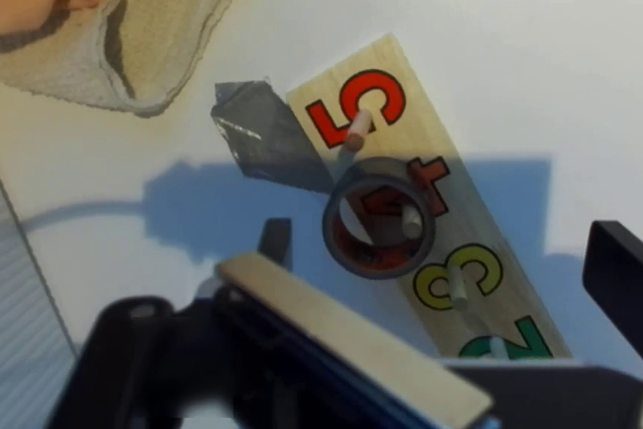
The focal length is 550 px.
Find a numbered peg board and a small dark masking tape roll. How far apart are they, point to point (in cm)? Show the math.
Numbered peg board: at (369, 82), depth ≈ 23.4 cm
Small dark masking tape roll: at (383, 258), depth ≈ 23.6 cm
Offset across the image ≈ 7.6 cm
Depth offset = 23.6 - 23.4 = 0.2 cm
Distance = √(offset across the image² + depth offset²) = √(7.6² + 0.2²) = 7.6 cm
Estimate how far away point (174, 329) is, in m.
0.101
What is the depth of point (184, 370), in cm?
10.6
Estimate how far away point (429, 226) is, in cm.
22.2
